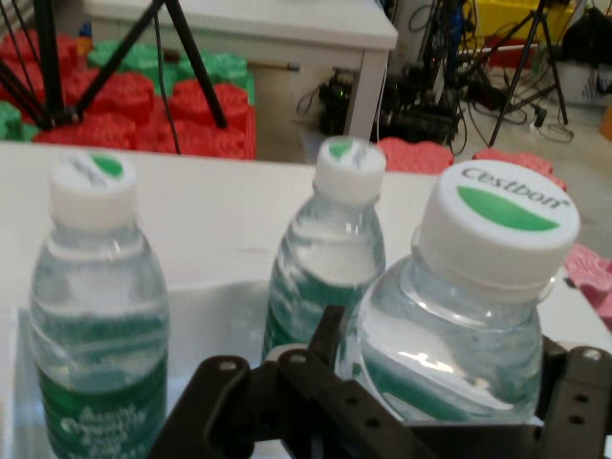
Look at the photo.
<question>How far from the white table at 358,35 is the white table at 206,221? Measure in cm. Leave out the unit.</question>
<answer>68</answer>
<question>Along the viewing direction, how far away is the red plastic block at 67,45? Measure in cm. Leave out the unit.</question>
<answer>100</answer>
